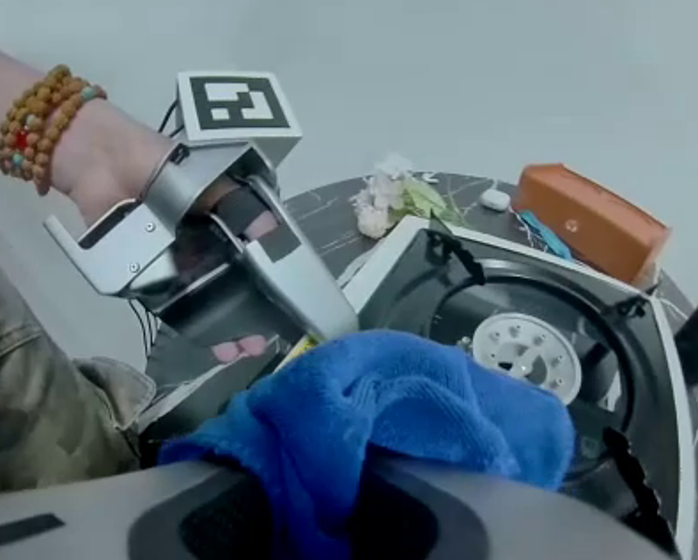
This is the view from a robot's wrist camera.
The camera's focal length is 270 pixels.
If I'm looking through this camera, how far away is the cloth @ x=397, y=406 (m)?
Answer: 0.087
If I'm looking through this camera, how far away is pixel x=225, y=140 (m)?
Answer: 0.124
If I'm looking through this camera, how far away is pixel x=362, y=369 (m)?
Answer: 0.092
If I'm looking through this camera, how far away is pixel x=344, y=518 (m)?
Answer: 0.069
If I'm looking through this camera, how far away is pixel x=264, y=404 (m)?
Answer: 0.081
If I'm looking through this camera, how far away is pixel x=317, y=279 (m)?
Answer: 0.141
